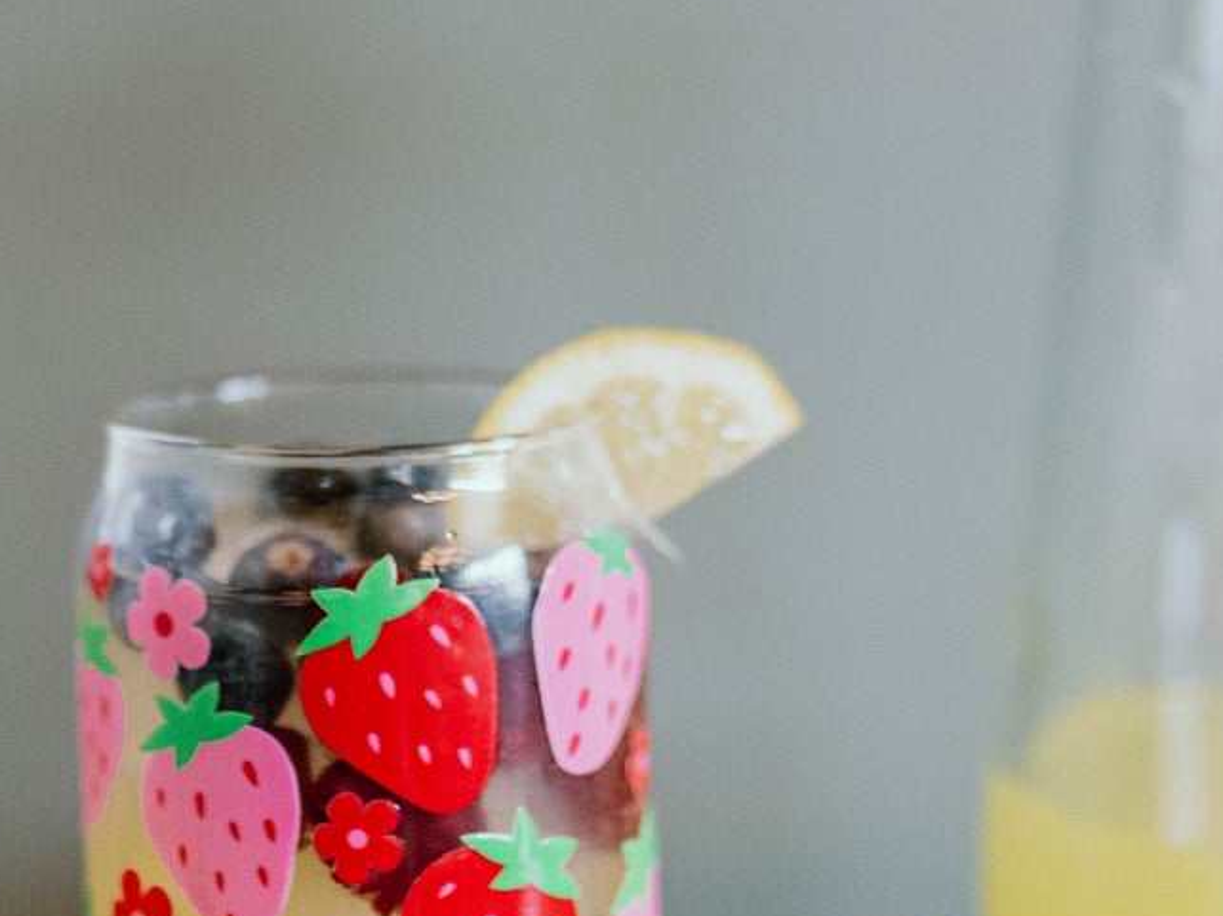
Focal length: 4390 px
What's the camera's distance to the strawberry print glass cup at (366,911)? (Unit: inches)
20.6 in.

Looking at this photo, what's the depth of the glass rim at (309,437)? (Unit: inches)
22.8 in.

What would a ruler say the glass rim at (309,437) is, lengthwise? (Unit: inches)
2.5 in.

